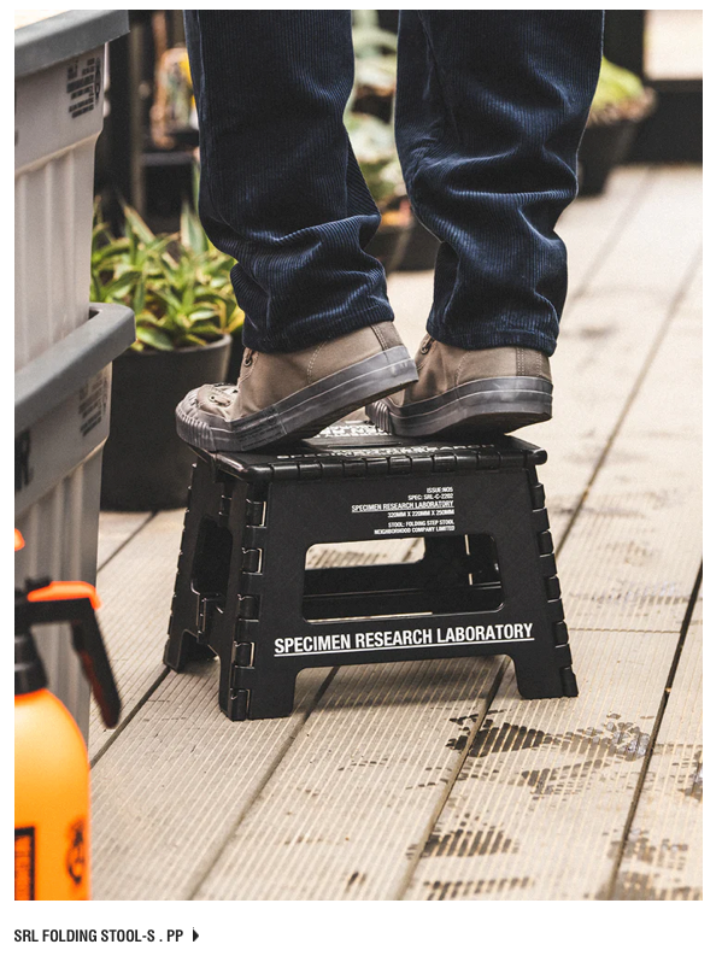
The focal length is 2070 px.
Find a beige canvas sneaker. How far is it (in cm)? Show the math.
Position in the image: (294, 392)
Opposite edges: (178, 433), (408, 353)
Size in pixels = √((408 − 178)² + (433 − 353)²) = 244 px
Real size ≈ 22.0 cm
Depth = focal length × real size ÷ size in pixels = 2070 × 22.0 ÷ 244 = 186.6 cm
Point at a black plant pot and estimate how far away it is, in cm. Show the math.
Position in the image: (153, 426)
Opposite edges: (125, 510), (178, 350)
Size in pixels = √((178 − 125)² + (510 − 350)²) = 169 px
Real size ≈ 20.2 cm
Depth = focal length × real size ÷ size in pixels = 2070 × 20.2 ÷ 169 = 247.4 cm
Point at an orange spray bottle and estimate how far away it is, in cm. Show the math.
Position in the image: (54, 745)
Opposite edges: (18, 535), (47, 897)
Size in pixels = √((47 − 18)² + (897 − 535)²) = 363 px
Real size ≈ 26.4 cm
Depth = focal length × real size ÷ size in pixels = 2070 × 26.4 ÷ 363 = 150.5 cm
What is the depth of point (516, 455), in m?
1.93
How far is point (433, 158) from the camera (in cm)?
192.7
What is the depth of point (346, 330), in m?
1.85
